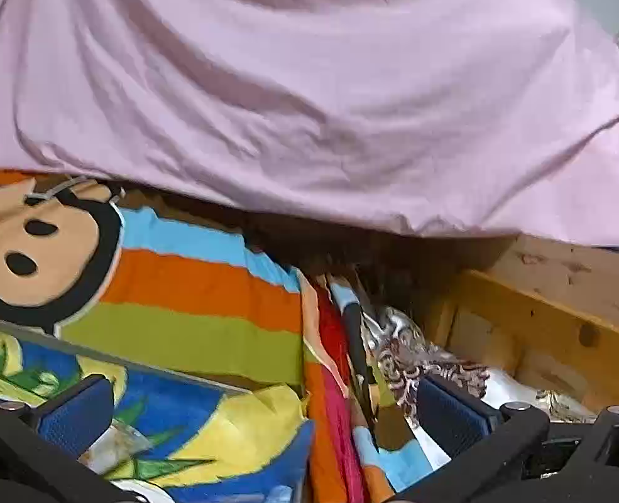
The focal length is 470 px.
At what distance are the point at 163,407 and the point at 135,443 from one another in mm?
56

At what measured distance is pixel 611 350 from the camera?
366 millimetres

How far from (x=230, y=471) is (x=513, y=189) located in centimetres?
51.3

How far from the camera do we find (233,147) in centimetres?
67.8

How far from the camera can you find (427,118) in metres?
0.64

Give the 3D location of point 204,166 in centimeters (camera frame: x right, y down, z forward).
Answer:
(-15.2, -12.5, 66.8)

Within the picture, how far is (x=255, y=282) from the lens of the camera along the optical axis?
59.6 centimetres

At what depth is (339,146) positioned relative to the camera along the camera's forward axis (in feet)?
2.13

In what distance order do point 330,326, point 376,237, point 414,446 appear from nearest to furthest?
point 414,446 → point 330,326 → point 376,237

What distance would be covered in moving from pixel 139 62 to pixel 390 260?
1.943 ft

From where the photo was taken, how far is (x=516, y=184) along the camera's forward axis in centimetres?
61.3

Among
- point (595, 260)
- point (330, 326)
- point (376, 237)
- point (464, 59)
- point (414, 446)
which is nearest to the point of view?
point (414, 446)

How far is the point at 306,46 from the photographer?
0.67 m

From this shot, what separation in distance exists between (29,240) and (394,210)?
19.52 inches

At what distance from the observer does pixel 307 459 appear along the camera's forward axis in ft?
1.14

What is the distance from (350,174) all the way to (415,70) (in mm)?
184

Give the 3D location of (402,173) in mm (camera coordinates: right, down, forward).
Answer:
(133, -112, 655)

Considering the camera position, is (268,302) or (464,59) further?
(464,59)

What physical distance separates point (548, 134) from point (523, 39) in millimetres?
156

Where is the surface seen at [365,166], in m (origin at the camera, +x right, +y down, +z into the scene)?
(0.080, -0.120, 0.653)

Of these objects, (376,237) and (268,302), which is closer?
(268,302)

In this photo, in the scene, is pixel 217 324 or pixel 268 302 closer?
pixel 217 324

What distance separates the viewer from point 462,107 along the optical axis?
2.084 feet
